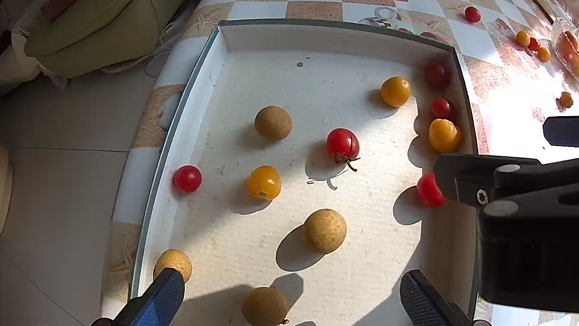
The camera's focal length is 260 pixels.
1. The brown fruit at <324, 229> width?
0.024 m wide.
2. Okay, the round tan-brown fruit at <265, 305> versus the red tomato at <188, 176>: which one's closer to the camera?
the round tan-brown fruit
